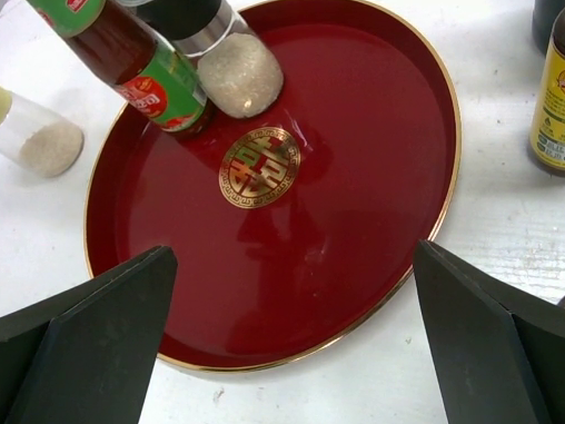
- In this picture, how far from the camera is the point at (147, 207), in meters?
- The depth is 0.374 meters.
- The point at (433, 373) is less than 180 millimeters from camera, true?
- No
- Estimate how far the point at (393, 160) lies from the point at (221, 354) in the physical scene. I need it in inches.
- Estimated: 6.7 inches.
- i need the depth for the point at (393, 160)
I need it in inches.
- Its depth is about 11.5 inches.
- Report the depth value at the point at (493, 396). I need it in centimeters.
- Its depth is about 8.5 centimeters.
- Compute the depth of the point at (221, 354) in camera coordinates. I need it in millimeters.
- Estimated at 290 millimeters.
